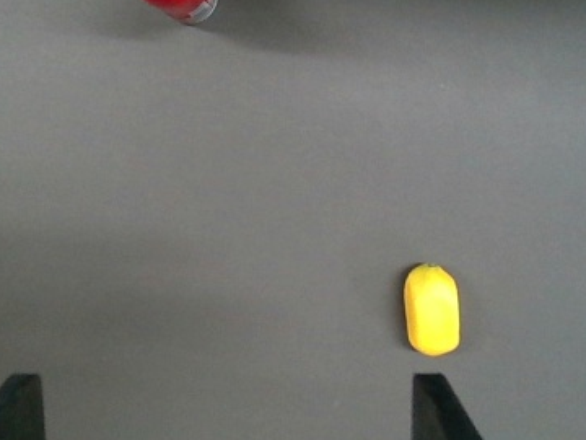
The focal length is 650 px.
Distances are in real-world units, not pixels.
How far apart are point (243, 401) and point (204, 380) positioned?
1.67 inches

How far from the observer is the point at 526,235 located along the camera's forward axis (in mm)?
600

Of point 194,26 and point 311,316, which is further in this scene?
point 311,316

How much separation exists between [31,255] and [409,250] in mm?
346

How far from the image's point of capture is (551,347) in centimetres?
62.3

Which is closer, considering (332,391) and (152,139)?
(152,139)

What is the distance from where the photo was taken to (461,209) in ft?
1.941

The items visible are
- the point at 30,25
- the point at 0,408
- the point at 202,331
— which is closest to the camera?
the point at 0,408

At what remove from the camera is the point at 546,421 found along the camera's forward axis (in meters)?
0.640

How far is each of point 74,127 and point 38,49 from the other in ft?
0.246

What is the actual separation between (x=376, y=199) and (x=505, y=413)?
0.239m

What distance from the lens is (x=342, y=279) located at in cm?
60.3

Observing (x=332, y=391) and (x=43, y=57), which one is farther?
(x=332, y=391)

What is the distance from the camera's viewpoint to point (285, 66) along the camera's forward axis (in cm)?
56.0

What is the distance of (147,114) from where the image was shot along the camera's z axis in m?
0.566

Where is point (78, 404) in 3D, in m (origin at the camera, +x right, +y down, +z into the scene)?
(-0.204, 0.175, 0.626)

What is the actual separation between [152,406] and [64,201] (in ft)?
0.698

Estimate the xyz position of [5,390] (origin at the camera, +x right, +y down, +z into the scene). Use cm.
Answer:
(-5.8, 3.4, 13.3)

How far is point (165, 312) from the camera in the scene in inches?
23.87

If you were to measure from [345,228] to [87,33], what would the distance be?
289mm

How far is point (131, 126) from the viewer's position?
0.568 meters

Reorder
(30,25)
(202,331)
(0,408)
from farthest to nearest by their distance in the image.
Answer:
(202,331) → (30,25) → (0,408)

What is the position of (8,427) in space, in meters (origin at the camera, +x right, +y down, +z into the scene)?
(-0.054, 0.040, 0.126)
